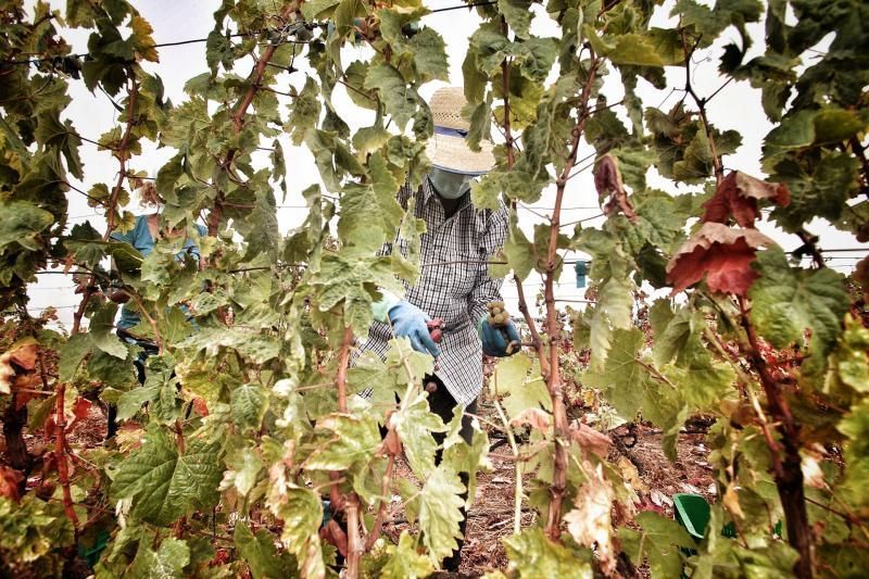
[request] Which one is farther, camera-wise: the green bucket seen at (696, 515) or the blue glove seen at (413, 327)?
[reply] I think the green bucket.
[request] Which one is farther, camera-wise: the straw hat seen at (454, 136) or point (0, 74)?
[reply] I think the straw hat seen at (454, 136).
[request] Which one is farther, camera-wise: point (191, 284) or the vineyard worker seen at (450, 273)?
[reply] I think the vineyard worker seen at (450, 273).
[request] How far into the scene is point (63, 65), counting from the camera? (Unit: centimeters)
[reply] I'd say 127.7 centimeters.
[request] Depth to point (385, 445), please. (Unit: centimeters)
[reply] Point (385, 445) sits about 83.8 centimeters away.
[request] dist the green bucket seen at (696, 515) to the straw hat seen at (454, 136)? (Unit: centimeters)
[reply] I'd say 157.9 centimeters.
